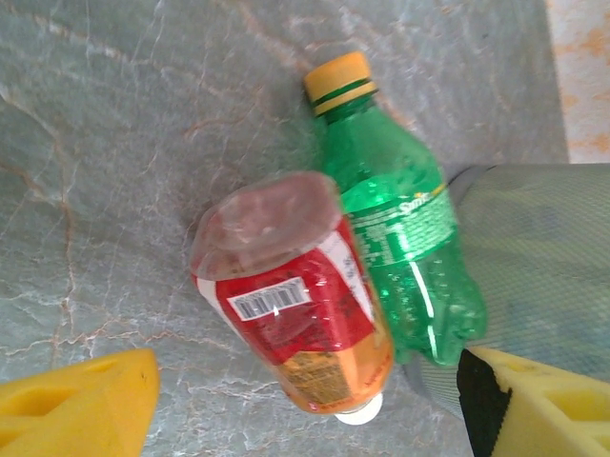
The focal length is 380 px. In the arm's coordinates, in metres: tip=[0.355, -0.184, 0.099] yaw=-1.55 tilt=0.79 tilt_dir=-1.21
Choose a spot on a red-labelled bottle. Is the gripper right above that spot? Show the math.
Red-labelled bottle: pixel (291, 319)
Where the gripper would land: (213, 313)
Error right in the picture: about 0.021 m
Error up in the picture: about -0.003 m
Picture right, in the arm's axes = (cos(yaw), sin(yaw)) = (cos(-1.55), sin(-1.55)) = (0.021, -1.000)
Picture up, in the arm's axes = (-sin(yaw), cos(yaw)) = (1.000, 0.021)
Move = error right * picture right + error up * picture up = 0.021 * (0.021, -1.000) + (-0.003) * (1.000, 0.021) = (-0.003, -0.021) m
Goal = tip + move = (0.355, -0.184) + (-0.003, -0.021) = (0.352, -0.205) m
Length of the move = sqrt((-0.003)^2 + (-0.021)^2) = 0.021 m
Lined up (within 0.02 m)? 0.021 >= 0.02, so no
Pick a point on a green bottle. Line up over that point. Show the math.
Green bottle: pixel (404, 237)
Where the gripper would land: (213, 313)
Error right in the picture: about 0.087 m
Error up in the picture: about 0.014 m
Picture right, in the arm's axes = (cos(yaw), sin(yaw)) = (cos(-1.55), sin(-1.55)) = (0.021, -1.000)
Picture up, in the arm's axes = (-sin(yaw), cos(yaw)) = (1.000, 0.021)
Move = error right * picture right + error up * picture up = 0.087 * (0.021, -1.000) + 0.014 * (1.000, 0.021) = (0.016, -0.087) m
Goal = tip + move = (0.355, -0.184) + (0.016, -0.087) = (0.371, -0.271) m
Length of the move = sqrt(0.016^2 + (-0.087)^2) = 0.088 m
Lined up before the move (within 0.02 m)? 0.088 >= 0.02, so no
